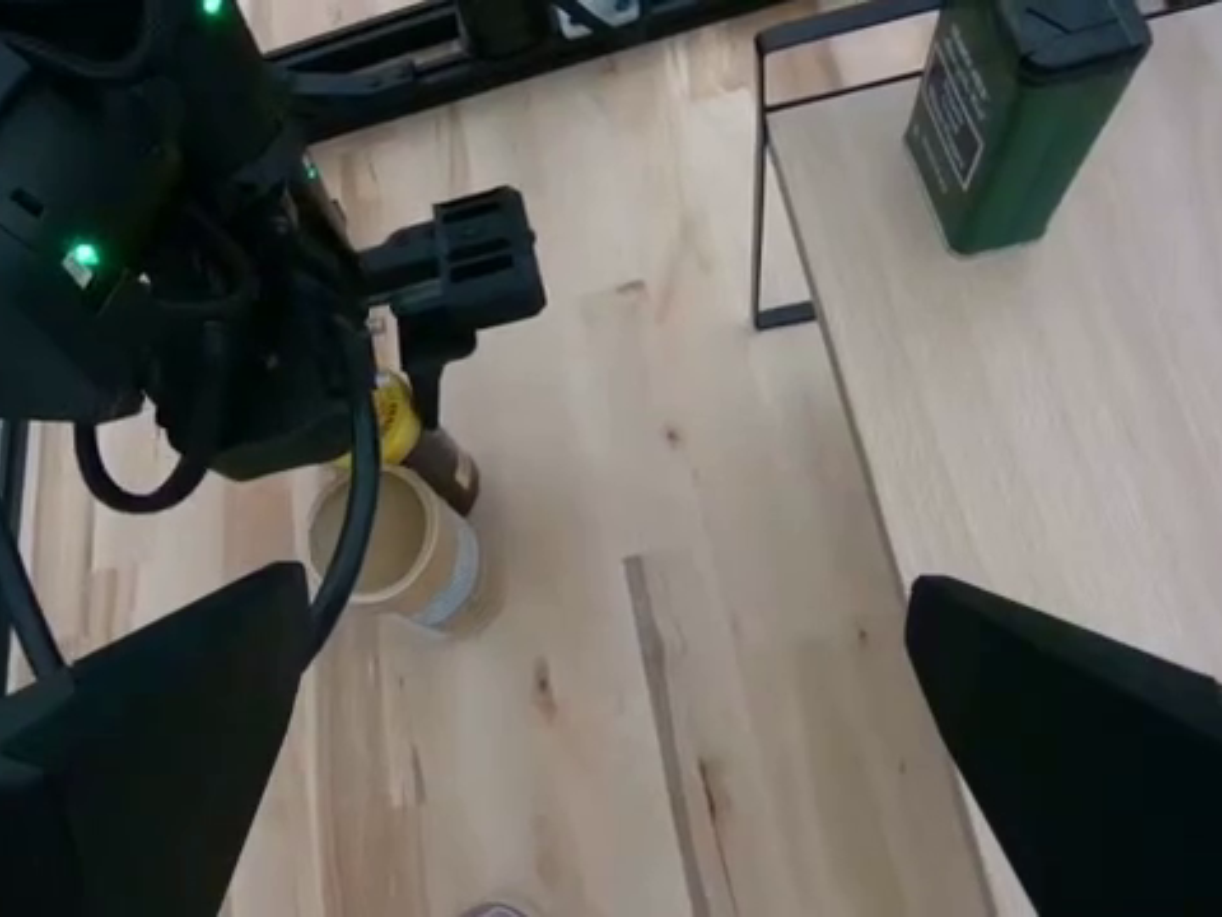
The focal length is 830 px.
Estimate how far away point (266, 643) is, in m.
0.092
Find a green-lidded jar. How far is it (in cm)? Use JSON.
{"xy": [1032, 59], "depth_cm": 20.9}
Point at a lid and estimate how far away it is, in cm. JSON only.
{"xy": [1083, 42], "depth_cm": 20.5}
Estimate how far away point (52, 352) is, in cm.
17.3
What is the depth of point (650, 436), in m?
0.439
